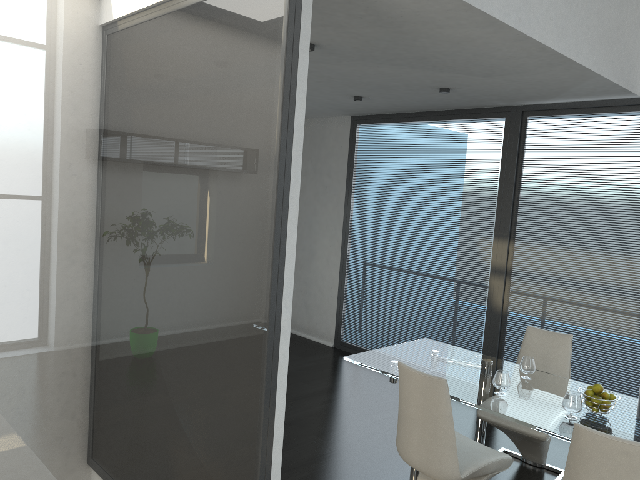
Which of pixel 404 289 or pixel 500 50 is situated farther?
pixel 404 289

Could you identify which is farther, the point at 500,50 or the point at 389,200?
the point at 389,200

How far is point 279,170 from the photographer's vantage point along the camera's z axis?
6.61 ft

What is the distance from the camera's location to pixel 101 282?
160 cm

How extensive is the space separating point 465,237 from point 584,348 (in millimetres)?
1423

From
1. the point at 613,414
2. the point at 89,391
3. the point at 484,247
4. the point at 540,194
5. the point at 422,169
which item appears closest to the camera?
the point at 89,391

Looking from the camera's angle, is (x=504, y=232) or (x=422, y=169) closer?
(x=504, y=232)

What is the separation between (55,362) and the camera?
1.54 meters

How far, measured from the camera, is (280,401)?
2148 millimetres

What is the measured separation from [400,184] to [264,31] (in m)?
4.06

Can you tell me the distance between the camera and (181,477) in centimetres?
187

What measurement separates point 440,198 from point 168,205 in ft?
13.6

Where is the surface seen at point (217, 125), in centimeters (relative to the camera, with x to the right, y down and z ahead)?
(-34, -37, 182)

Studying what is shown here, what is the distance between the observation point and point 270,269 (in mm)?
2042

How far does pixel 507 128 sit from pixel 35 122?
434 cm

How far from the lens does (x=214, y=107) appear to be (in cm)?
180

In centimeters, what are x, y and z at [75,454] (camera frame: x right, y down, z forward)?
(-71, 62, 161)

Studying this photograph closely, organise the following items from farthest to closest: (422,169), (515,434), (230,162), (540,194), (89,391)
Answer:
(422,169) → (540,194) → (515,434) → (230,162) → (89,391)

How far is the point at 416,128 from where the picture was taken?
5673 millimetres

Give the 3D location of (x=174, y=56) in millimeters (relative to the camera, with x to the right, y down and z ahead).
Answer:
(-442, -557, 1684)

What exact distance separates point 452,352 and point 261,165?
2.58 m

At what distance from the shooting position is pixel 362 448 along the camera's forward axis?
13.1ft

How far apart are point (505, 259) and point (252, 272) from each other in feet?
11.7
